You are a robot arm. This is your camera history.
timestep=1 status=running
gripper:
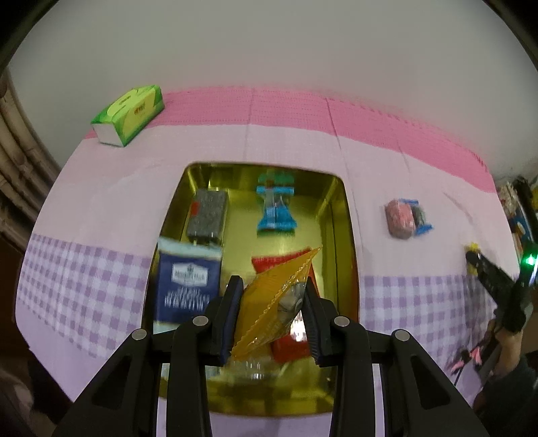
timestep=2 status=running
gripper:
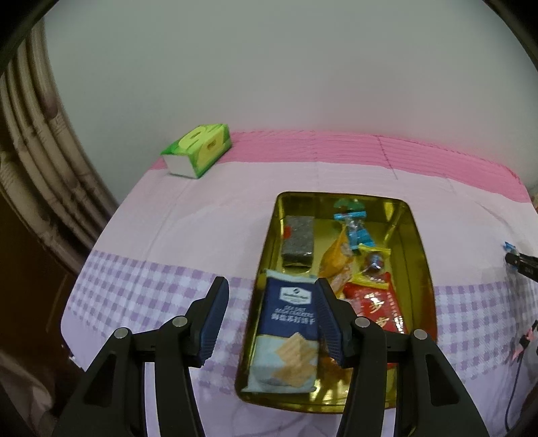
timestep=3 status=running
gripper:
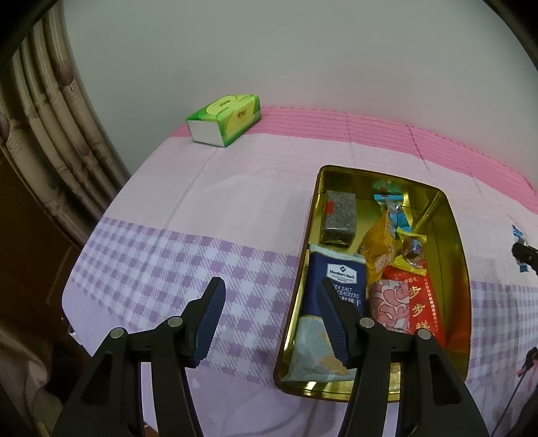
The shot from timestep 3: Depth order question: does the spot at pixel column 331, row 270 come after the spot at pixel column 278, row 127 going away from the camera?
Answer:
no
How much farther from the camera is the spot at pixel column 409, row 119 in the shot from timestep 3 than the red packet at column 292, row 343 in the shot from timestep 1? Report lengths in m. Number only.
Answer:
0.202
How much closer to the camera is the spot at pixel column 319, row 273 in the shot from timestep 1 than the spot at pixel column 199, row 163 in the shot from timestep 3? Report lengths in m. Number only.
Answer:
0.129
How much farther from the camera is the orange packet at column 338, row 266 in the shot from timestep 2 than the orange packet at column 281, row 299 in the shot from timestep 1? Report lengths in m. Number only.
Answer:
0.099
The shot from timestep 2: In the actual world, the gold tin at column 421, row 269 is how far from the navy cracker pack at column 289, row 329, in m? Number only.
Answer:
0.156
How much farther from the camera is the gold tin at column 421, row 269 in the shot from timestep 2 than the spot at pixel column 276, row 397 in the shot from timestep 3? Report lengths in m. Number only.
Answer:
0.040
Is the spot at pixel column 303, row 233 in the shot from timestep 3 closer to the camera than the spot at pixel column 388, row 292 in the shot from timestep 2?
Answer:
no
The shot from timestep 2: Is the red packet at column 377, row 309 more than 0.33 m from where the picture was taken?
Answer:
no
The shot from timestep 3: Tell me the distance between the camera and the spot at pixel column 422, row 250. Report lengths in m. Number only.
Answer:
0.181
